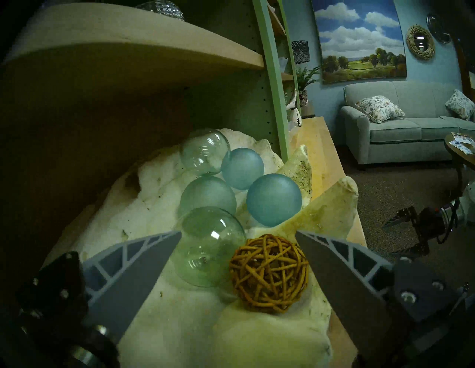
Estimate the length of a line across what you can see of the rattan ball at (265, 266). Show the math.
True size: about 7.2 cm
Opposite edges: (247, 239), (291, 304)
Apparent size = sqrt((291 - 247)^2 + (304 - 239)^2) = 78 px
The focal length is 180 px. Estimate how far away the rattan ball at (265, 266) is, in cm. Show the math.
Depth = focal length * true size / apparent size = 180 * 7.2 / 78 = 16.6 cm
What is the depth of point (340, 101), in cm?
235.8
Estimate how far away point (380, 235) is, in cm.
114.2
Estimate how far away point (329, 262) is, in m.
0.079
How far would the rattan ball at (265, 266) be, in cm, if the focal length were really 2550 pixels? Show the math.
Depth = focal length * true size / apparent size = 2550 * 7.2 / 78 = 235.4 cm
